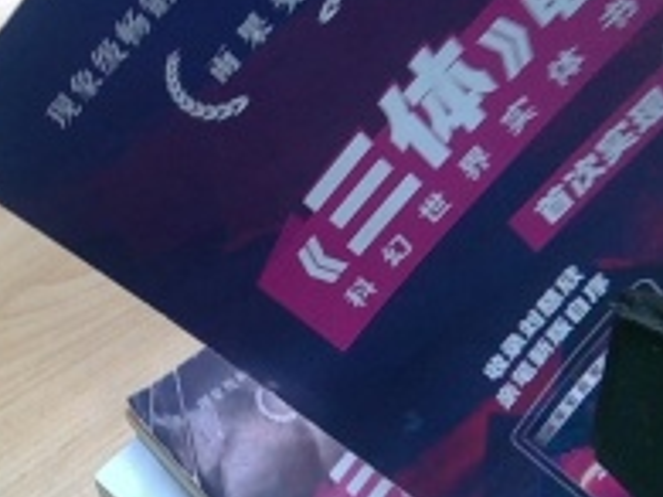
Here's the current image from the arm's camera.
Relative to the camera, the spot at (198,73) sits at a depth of 0.110 m.
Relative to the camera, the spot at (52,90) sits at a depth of 0.105 m.
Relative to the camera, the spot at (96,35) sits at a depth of 0.103 m.
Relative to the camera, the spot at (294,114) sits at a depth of 0.116 m.
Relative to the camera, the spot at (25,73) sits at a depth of 0.103 m.
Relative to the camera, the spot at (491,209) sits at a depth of 0.129 m.
